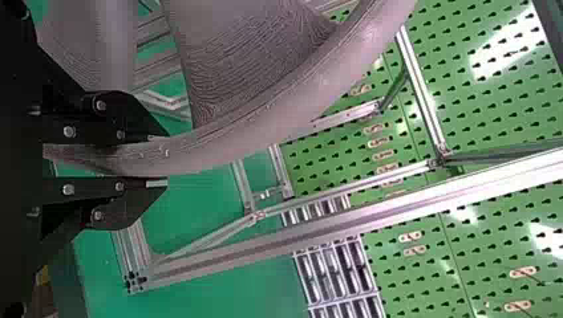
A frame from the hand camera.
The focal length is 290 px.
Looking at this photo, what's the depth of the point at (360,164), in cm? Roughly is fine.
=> Roughly 104 cm from the viewpoint.
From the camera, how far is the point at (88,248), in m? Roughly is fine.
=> The depth is 0.25 m.
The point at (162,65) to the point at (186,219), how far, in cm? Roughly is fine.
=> Estimated: 22 cm.
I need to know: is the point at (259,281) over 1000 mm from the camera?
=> No.
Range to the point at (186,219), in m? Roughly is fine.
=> Roughly 0.41 m from the viewpoint.
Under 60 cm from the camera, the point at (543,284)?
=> No.
